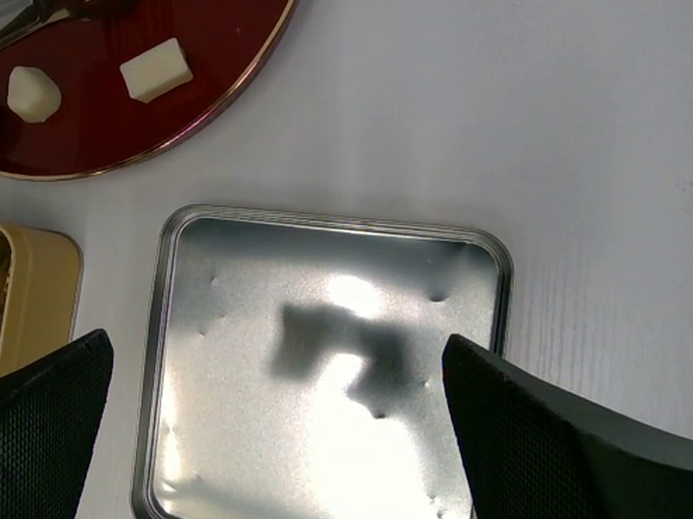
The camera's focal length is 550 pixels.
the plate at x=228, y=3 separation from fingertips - 0.240 meters
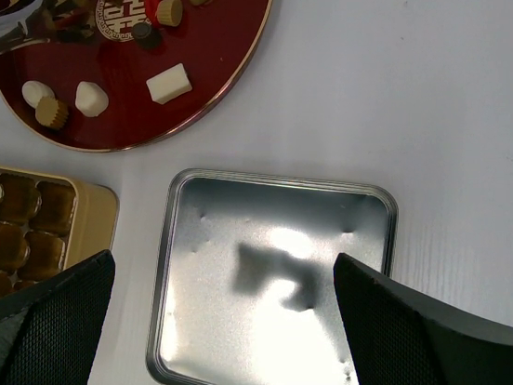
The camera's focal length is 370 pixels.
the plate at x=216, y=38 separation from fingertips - 0.252 meters
